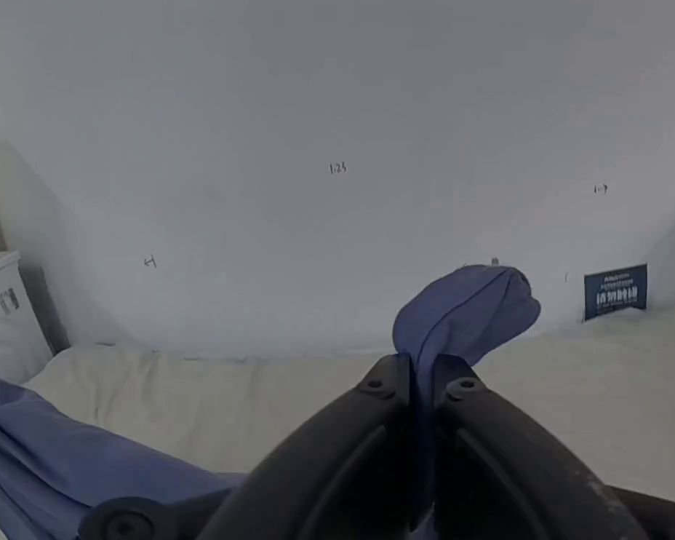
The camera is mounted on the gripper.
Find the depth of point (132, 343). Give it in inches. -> About 52.0 inches.
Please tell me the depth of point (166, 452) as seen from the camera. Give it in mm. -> I'd say 797 millimetres.
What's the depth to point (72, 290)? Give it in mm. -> Close to 1384 millimetres.
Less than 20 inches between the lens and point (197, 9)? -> no
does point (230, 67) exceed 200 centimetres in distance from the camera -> no
